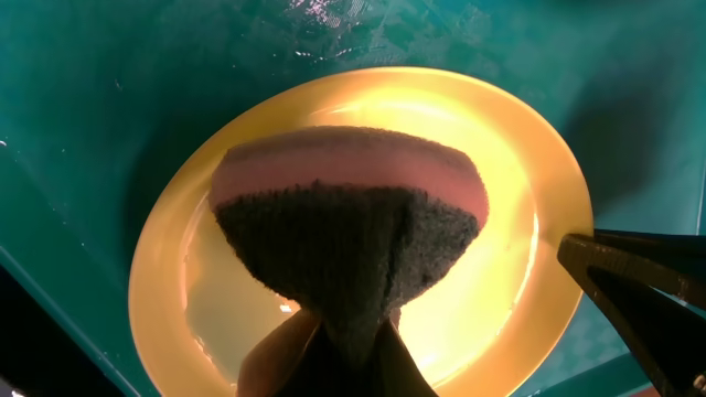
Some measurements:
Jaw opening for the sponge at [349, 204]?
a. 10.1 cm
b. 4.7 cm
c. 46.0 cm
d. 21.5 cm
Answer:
b.
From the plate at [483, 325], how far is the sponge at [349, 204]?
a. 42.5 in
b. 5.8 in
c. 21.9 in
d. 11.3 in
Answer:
b.
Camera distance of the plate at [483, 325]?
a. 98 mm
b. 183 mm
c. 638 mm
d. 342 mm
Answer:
b.
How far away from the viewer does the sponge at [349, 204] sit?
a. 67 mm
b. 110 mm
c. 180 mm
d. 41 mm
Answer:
a.
